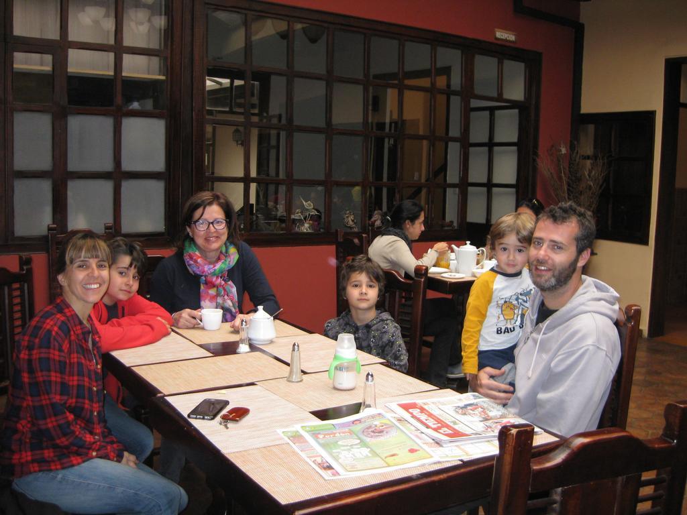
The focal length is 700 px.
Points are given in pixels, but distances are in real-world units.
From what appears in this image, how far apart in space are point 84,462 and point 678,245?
25.5ft

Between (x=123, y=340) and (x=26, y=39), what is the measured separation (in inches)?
96.1

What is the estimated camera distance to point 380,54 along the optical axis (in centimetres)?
544

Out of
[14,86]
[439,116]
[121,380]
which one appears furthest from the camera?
[439,116]

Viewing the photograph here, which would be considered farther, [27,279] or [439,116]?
[439,116]

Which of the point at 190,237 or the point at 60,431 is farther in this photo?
the point at 190,237

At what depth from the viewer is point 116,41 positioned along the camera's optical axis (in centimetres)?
427

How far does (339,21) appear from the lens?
5.15 meters

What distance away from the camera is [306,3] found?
16.3 feet

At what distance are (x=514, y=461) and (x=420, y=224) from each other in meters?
3.58

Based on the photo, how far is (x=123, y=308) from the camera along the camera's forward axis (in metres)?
2.79

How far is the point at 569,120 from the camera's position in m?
6.80

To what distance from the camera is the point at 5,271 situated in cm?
268

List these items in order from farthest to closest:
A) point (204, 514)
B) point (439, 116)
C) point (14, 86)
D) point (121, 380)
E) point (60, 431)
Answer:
1. point (439, 116)
2. point (14, 86)
3. point (204, 514)
4. point (121, 380)
5. point (60, 431)

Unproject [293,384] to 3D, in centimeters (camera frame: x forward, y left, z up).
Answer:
(205, 15, -37)

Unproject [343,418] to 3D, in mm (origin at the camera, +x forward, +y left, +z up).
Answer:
(1723, 1, -395)

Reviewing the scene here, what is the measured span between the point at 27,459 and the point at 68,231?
269cm

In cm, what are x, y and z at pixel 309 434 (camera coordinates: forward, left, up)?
(159, 8, -40)

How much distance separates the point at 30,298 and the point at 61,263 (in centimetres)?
88

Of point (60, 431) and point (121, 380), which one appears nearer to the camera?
point (60, 431)

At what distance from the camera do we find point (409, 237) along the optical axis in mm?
4547

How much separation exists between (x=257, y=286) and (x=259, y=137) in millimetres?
1876

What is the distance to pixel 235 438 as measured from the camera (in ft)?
5.23
